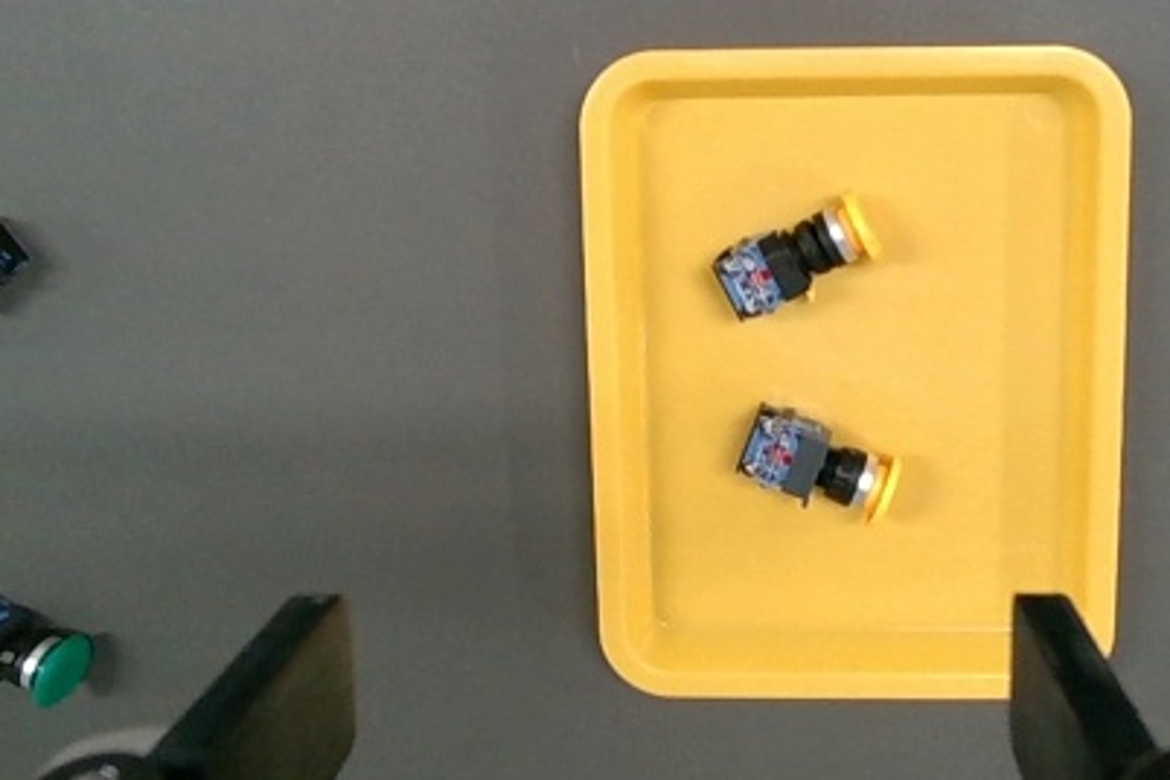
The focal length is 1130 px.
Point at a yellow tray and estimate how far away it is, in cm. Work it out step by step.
Position in the image: (967, 350)
Opposite edges: (855, 50), (855, 697)
Size in pixels = 697 - 50 = 647 px
True size: about 33.3 cm
Depth = focal length * true size / size in pixels = 1130 * 33.3 / 647 = 58.2 cm
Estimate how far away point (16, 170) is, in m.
0.60
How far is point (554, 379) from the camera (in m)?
0.60
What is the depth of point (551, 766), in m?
0.63
